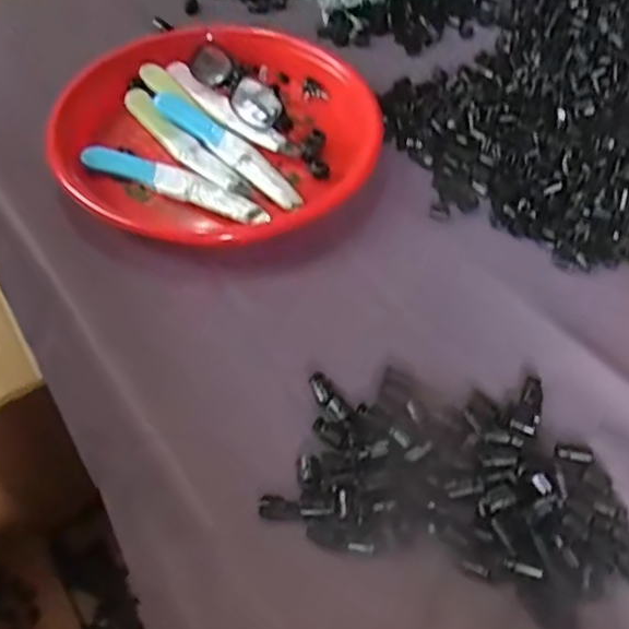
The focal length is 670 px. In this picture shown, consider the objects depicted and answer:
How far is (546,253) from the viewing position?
0.491 meters

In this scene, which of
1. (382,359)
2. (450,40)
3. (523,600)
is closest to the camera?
(523,600)

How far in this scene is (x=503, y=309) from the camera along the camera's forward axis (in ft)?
1.505

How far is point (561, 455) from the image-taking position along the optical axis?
39.0 cm

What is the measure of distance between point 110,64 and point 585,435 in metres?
0.475

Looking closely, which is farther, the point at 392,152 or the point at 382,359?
the point at 392,152

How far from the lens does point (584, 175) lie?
0.520 meters

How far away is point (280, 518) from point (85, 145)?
1.109ft

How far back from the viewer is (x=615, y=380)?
1.390 ft

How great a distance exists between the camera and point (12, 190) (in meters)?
0.532

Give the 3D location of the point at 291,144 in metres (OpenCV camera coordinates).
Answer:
(-0.019, -0.136, 0.541)

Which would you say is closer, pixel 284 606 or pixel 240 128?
pixel 284 606

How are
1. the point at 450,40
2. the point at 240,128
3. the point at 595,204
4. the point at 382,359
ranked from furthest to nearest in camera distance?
the point at 450,40
the point at 240,128
the point at 595,204
the point at 382,359

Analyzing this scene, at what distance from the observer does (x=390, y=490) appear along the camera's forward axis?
37.3 centimetres

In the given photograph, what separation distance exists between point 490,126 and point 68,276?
34.6cm

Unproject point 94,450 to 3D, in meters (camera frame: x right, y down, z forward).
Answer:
(-0.149, 0.092, 0.457)

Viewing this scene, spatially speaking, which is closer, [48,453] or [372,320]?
[372,320]

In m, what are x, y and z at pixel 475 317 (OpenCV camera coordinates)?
(0.109, 0.002, 0.456)

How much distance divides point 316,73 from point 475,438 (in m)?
0.362

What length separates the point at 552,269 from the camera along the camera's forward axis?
48.2 centimetres

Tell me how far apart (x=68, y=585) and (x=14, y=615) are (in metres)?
0.065

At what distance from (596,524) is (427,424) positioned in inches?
4.10

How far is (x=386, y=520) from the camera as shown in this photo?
0.366m
